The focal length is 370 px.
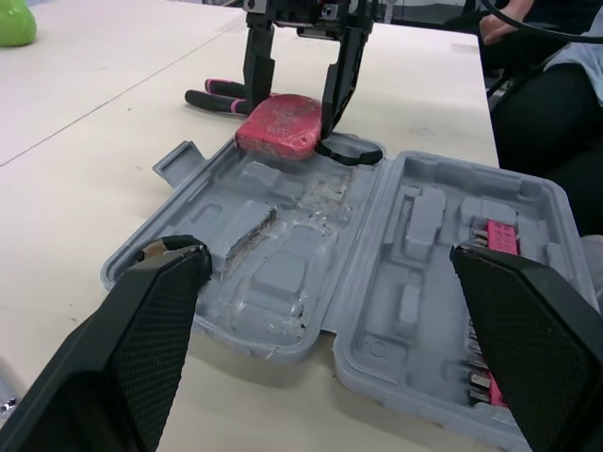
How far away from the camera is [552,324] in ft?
0.20

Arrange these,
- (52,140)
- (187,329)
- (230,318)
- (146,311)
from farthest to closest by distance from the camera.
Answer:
(52,140)
(230,318)
(187,329)
(146,311)

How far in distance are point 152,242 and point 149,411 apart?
6.51 inches

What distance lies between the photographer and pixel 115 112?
1.257 feet

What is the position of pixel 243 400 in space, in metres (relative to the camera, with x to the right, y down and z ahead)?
(-0.026, 0.080, 0.169)

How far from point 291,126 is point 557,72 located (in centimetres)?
73.9

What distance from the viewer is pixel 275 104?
0.30 m

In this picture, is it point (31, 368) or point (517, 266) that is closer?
point (517, 266)

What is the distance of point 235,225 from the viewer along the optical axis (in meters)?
0.23

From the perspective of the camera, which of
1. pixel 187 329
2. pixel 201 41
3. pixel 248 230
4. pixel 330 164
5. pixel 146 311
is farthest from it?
pixel 201 41

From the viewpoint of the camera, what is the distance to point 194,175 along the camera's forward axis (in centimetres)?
25.7

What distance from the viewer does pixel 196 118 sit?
1.232 feet

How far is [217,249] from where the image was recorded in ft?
0.72

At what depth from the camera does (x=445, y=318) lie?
0.19m

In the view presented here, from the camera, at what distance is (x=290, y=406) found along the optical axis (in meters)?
0.17

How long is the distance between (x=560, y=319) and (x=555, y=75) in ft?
2.91

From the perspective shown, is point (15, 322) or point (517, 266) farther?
point (15, 322)

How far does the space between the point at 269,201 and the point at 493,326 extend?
0.635ft

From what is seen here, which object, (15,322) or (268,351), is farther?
(15,322)

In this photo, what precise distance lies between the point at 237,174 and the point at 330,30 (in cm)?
12.2

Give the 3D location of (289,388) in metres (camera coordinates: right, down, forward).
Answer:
(-0.005, 0.076, 0.173)

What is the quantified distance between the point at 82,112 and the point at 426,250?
36.6cm

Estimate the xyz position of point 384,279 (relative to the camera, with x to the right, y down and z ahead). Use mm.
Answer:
(47, 29, 206)
